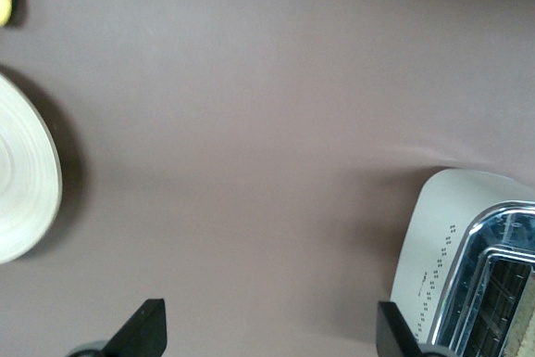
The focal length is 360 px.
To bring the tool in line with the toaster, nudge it right.
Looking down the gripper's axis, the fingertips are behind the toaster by 166 mm.
